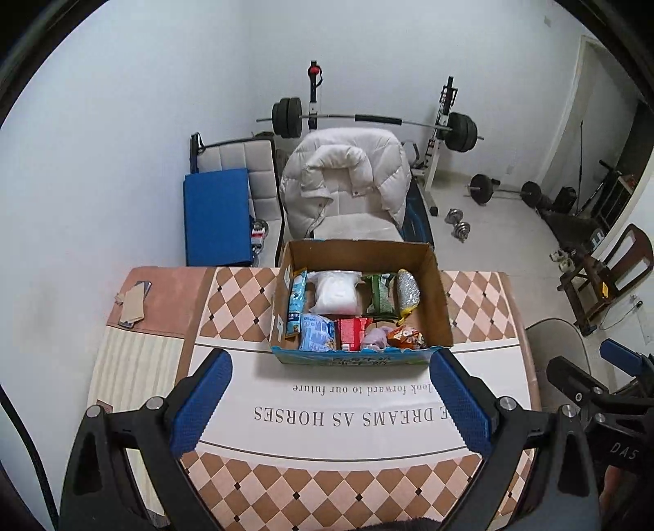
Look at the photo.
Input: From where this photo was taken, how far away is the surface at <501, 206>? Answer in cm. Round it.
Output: Around 201 cm
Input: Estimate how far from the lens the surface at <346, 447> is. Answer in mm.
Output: Around 401 mm
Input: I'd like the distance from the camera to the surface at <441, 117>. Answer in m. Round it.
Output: Around 1.46 m
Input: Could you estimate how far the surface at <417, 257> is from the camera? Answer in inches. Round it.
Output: Around 23 in
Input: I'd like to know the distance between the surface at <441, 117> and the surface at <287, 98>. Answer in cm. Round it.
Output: Around 113 cm
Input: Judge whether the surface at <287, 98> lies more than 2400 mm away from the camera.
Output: No
